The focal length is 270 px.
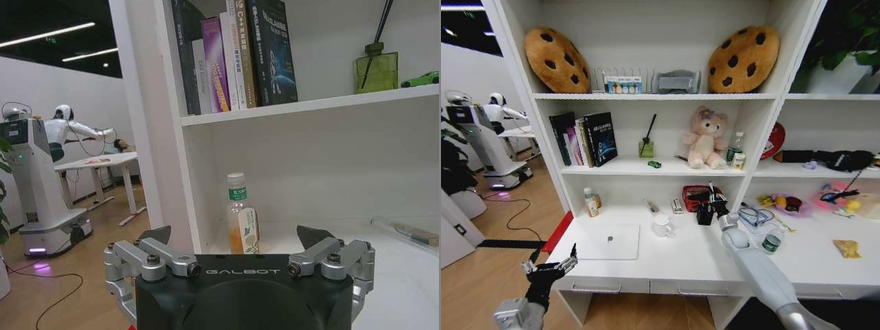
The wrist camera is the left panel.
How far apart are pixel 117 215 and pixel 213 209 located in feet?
10.197

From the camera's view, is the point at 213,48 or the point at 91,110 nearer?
the point at 213,48

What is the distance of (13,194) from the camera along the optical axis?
10.626 ft

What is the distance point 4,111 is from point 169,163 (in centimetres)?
217.6

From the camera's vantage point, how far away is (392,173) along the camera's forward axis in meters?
0.727

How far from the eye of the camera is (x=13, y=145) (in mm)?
2374

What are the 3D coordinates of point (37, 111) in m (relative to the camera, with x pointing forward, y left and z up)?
(3.544, 2.436, 0.762)

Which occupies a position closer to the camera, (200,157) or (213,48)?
(213,48)

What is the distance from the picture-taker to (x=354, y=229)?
70.9 centimetres

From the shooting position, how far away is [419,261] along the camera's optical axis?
0.542 metres

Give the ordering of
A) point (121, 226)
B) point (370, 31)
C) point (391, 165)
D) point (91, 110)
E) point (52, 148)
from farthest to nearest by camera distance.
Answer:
point (91, 110)
point (121, 226)
point (52, 148)
point (391, 165)
point (370, 31)

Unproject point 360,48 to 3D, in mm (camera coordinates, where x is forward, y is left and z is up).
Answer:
(680, -354, 305)

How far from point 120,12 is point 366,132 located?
2.588 feet

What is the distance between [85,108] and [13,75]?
126.2 centimetres

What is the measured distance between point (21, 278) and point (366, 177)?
8.827 ft

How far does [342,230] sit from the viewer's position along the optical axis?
0.714m

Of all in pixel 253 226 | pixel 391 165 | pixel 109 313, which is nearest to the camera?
pixel 253 226

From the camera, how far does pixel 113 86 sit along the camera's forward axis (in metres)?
5.591

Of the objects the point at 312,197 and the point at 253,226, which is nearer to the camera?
the point at 253,226

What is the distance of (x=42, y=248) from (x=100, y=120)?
10.402 ft

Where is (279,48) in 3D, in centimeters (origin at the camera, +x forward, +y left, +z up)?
(64.1, -13.9, 28.4)

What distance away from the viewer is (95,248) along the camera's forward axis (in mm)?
2606

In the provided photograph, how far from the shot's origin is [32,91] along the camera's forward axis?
390.8 centimetres
